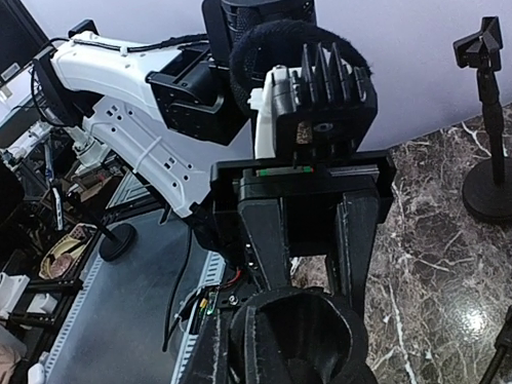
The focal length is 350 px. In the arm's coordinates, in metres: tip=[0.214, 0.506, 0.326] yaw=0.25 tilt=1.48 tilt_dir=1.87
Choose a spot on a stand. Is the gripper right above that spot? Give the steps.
Stand: pixel (501, 189)
Where the gripper would land: (236, 327)
Error right in the image ~ 0.231 m
Error up in the image ~ 0.231 m
Image right, in the arm's axes = (cos(yaw), sin(yaw)) = (cos(0.25), sin(0.25)) = (0.969, 0.247)
Image up, in the arm's axes = (-sin(yaw), cos(yaw)) = (-0.247, 0.969)
Move = error right * image right + error up * image up = 0.231 * (0.969, 0.247) + 0.231 * (-0.247, 0.969) = (0.167, 0.281) m
New position = tip + move = (0.214, 0.506) + (0.167, 0.281) = (0.381, 0.787) m
Length of the move = sqrt(0.167**2 + 0.281**2) = 0.327 m
Lined up (within 0.02 m)? 0.327 >= 0.02, so no
